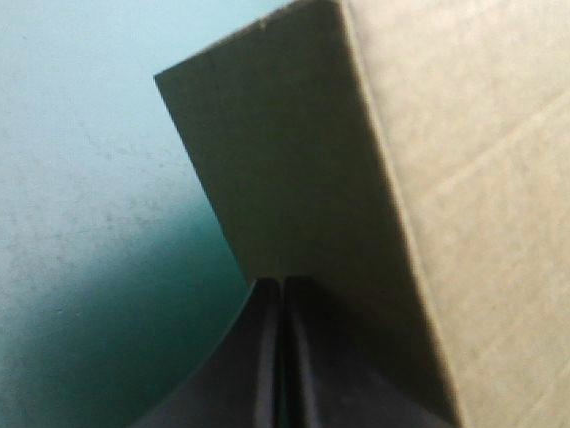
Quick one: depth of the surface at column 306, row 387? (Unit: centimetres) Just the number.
7.4
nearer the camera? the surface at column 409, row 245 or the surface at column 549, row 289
surface at column 409, row 245
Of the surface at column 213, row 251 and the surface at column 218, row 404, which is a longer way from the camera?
surface at column 213, row 251
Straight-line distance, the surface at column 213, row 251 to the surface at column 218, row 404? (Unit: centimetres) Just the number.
29.9
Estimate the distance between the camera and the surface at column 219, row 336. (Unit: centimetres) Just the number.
34.5
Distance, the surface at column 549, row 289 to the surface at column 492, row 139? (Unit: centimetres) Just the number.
3.8
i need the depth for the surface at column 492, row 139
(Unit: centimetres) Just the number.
9.1
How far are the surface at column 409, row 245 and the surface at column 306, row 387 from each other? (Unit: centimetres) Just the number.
2.8
